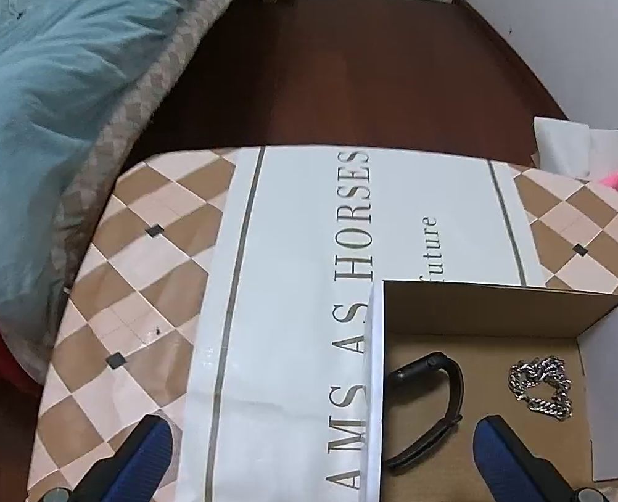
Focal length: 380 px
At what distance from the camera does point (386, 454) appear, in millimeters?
Roughly 203 mm.
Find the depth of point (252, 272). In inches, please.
Roughly 11.2 in.
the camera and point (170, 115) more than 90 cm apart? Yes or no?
Yes.
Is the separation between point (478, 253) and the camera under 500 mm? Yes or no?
Yes.
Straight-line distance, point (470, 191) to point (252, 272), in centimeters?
Roughly 20.8 cm.
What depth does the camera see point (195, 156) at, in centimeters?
Roughly 36.7 cm.
